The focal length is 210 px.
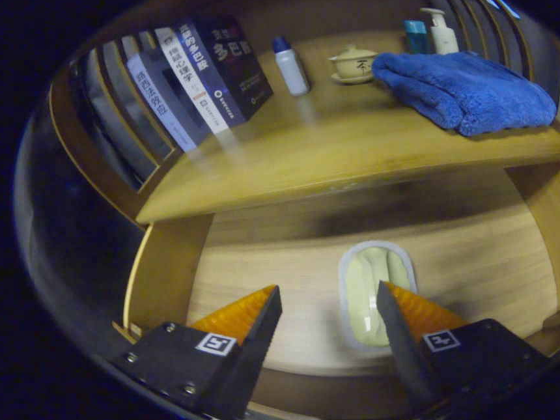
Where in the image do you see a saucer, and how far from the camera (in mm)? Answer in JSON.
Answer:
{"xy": [352, 80], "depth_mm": 257}

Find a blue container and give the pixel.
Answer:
(415, 36)

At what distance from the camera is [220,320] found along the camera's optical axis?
0.10 m

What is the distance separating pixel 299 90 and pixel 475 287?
1.283ft

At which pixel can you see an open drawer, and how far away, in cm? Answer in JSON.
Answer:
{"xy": [469, 246], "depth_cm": 15.1}

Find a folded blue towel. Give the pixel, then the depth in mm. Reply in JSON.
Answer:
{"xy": [466, 90], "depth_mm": 82}

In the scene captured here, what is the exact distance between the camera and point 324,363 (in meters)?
0.15

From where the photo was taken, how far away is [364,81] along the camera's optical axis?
0.26 meters

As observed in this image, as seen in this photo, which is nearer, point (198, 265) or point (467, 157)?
point (467, 157)

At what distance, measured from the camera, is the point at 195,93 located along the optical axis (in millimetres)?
265

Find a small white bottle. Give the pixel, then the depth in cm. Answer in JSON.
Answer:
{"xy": [290, 64], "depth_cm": 26.0}

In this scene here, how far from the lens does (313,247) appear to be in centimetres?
24.1

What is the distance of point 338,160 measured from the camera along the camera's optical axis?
153 millimetres

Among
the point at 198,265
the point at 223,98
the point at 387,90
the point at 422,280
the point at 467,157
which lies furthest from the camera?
the point at 198,265

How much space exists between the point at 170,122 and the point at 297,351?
39.0 cm

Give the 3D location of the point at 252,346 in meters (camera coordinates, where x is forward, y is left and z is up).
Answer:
(0.083, 0.018, -0.074)

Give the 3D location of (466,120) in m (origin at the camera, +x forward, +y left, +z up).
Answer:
(0.097, -0.130, 0.078)

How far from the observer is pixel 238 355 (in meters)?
0.07

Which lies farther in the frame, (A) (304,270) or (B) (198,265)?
(B) (198,265)

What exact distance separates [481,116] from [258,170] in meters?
0.19

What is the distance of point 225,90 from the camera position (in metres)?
0.26

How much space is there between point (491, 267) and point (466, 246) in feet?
0.13

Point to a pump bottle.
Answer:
[442, 31]
